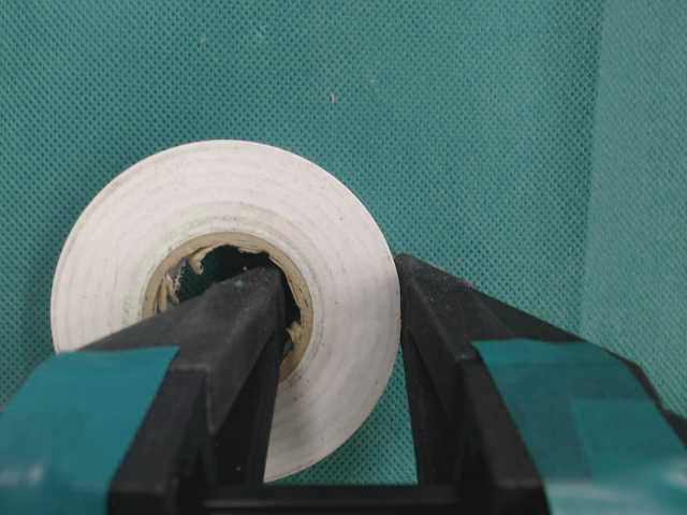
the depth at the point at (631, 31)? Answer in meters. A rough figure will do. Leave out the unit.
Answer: 0.16
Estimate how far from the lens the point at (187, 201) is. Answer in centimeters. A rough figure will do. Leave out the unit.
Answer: 13
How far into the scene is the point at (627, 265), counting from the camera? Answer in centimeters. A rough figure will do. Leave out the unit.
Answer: 16
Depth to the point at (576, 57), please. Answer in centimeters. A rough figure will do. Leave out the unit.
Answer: 16
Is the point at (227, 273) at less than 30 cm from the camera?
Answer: Yes
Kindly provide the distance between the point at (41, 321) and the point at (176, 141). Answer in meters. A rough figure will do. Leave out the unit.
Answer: 0.05
